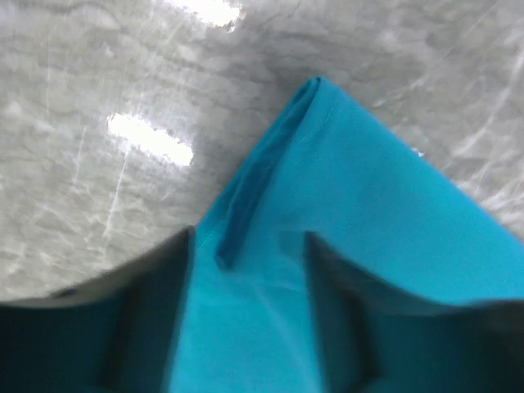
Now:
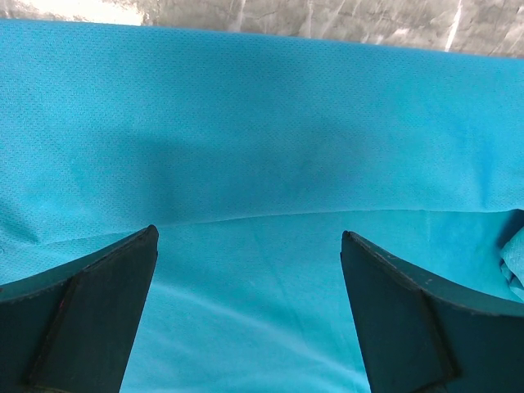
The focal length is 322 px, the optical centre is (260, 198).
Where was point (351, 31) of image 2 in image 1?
out of view
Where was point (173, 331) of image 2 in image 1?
[288, 367]
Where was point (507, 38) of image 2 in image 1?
out of view
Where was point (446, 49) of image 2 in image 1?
out of view
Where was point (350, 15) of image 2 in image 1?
out of view
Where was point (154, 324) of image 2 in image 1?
[276, 357]
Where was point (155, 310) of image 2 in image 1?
[284, 346]
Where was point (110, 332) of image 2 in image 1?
on the gripper
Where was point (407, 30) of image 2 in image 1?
out of view
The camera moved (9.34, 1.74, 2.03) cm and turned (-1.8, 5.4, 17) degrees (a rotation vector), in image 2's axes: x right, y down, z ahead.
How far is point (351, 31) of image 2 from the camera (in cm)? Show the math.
Same point in image 1: out of view, so can't triangulate
Estimated depth ≈ 16.9 cm
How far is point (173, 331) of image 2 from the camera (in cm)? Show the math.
Same point in image 1: (288, 367)
Lens distortion: small
With the camera's turn undone = (288, 367) rotated by (1.8, -5.4, -17) degrees = (303, 342)
Shift in x = 303 - 173 = 130 px
Pixels from centre = 303 - 260 = 43 px
Depth = (focal length × move right - pixels from centre × move ahead) / shift = (322 × 9.34 - 43 × 2.03) / 130 = (3007.48 - 87.29) / 130 = 2920.19 / 130 = 22.5 cm
